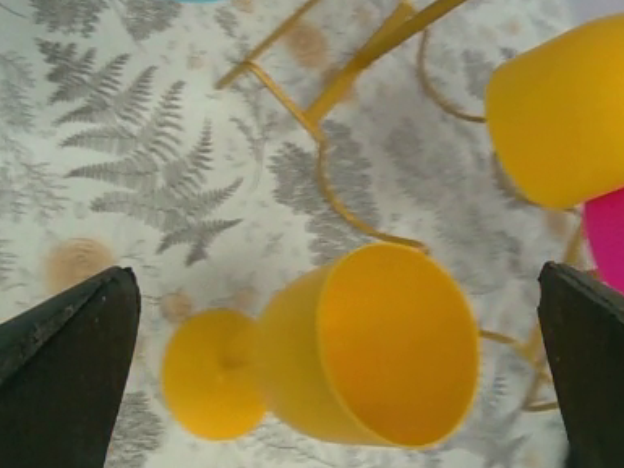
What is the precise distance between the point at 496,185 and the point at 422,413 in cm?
33.6

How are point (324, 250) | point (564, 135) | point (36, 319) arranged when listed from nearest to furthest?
point (36, 319)
point (564, 135)
point (324, 250)

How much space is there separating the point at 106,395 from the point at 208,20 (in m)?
0.382

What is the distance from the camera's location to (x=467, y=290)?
0.545m

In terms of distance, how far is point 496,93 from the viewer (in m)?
0.332

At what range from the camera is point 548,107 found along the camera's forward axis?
0.307 m

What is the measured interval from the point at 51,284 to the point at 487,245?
34.2 cm

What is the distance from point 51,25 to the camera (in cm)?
40.7

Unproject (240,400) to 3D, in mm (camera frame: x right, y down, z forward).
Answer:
(-41, 97, 416)

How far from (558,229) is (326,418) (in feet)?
1.391

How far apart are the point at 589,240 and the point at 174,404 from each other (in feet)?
0.787

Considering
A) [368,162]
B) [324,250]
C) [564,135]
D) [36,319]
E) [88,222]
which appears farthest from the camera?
[368,162]

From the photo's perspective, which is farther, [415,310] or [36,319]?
[415,310]

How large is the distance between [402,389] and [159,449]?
0.147m

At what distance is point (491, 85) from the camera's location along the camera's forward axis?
13.27 inches

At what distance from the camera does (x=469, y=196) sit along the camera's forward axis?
573 mm

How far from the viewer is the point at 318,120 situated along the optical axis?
48.6 centimetres

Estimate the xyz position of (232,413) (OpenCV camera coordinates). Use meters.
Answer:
(-0.045, 0.103, 0.411)

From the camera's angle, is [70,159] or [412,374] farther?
[70,159]

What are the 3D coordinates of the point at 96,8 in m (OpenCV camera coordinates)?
(-0.131, -0.138, 0.426)

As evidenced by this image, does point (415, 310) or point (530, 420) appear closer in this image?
point (415, 310)

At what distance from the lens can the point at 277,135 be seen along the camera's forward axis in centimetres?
48.0

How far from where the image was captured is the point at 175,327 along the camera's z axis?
0.408 m
